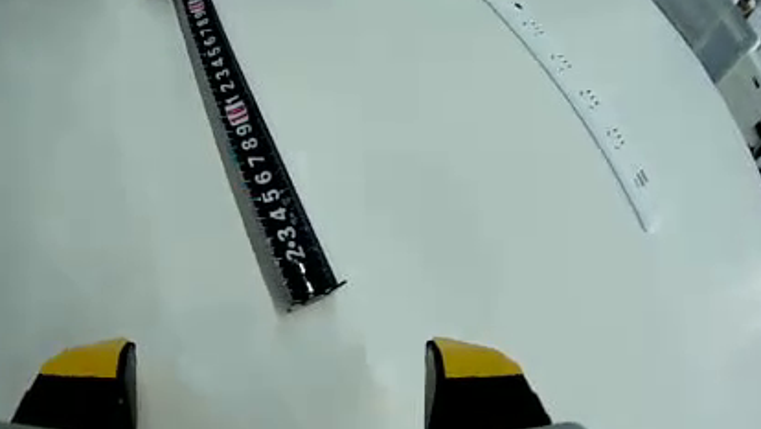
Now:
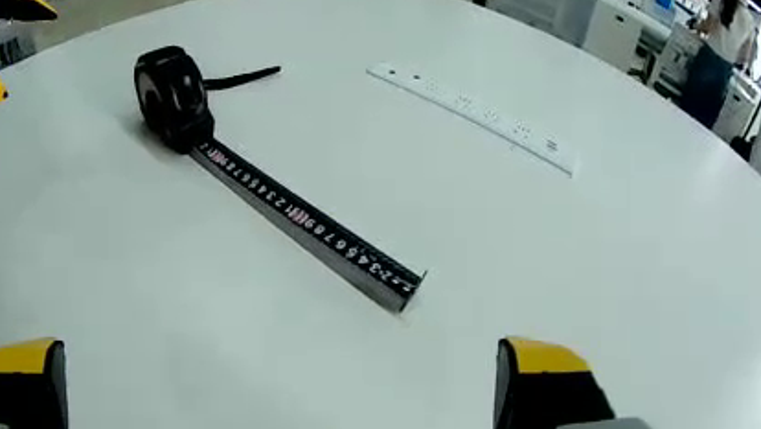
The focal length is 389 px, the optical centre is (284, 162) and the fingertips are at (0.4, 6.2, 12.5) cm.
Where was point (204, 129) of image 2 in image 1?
out of view
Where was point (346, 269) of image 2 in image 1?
[250, 219]
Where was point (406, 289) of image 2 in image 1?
[311, 290]
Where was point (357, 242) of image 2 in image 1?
[285, 183]
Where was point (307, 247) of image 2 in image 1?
[224, 160]
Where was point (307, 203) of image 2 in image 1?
[254, 101]
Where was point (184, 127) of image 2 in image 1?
out of view
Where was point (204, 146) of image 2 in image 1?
out of view
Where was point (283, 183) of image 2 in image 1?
[241, 64]
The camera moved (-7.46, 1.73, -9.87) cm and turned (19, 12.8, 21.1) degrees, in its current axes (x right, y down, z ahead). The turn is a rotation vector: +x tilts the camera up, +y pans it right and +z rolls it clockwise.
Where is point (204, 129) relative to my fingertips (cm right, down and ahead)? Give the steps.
In image 1: out of view, so can't triangulate
Depth by eye ≈ 34.9 cm
Right of the camera = (x − centre x) × depth / focal length = (204 − 284) × 34.9 / 389 = -7.2 cm
Down from the camera = (y − centre y) × depth / focal length = (129 − 162) × 34.9 / 389 = -3.0 cm
Offset = (right, down, depth) − fingertips = (-7.2, -3.0, 34.9) − (0.4, 6.2, 12.5) = (-7.6, -9.2, 22.4) cm
Would the fingertips close on that exact spot? no
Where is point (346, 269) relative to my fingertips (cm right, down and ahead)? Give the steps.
In image 1: (250, 219)
Lens distortion: small
Corrected for the turn = (250, 219) rotated by (-19, -12.8, -21.1) degrees = (204, 394)
Shift in x = 204 − 346 = -142 px
Pixels from centre = 204 − 284 = -80 px
Depth = (focal length × move right − pixels from centre × move ahead) / shift = (389 × (-7.46) − (-80) × (-9.87)) / (-142) = (-2901.94 − 789.6) / (-142) = -3691.54 / (-142) = 26.0 cm
Right of the camera ≈ 4.3 cm
Down from the camera ≈ 7.4 cm
Offset = (right, down, depth) − fingertips = (4.3, 7.4, 26.0) − (0.4, 6.2, 12.5) = (3.9, 1.2, 13.5) cm
Would the fingertips close on that exact spot? no
